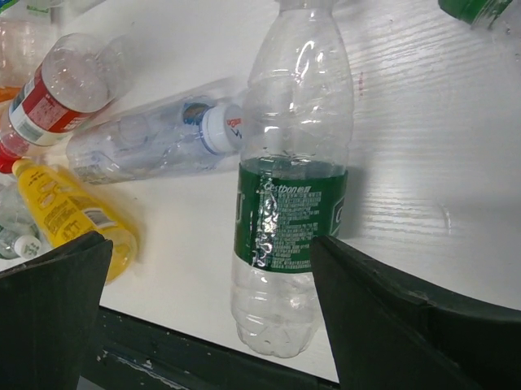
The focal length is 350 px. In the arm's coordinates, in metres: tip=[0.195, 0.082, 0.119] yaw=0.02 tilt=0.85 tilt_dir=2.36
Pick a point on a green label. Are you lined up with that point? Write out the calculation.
Green label: at (287, 209)
Spot straight below the gripper: (269, 205)
Offset right in the picture: about 0.009 m
Offset up in the picture: about -0.001 m
Picture right, in the arm's axes = (cos(yaw), sin(yaw)) = (cos(0.02), sin(0.02)) = (1.000, 0.020)
Picture up, in the arm's axes = (-sin(yaw), cos(yaw)) = (-0.020, 1.000)
Move = offset right * picture right + offset up * picture up = 0.009 * (1.000, 0.020) + (-0.001) * (-0.020, 1.000) = (0.009, -0.001) m
New position = tip + move = (0.195, 0.082) + (0.009, -0.001) = (0.204, 0.081) m
Distance to move = sqrt(0.009^2 + (-0.001)^2) = 0.009 m
Lined up (within 0.02 m)? 0.009 < 0.02, so yes
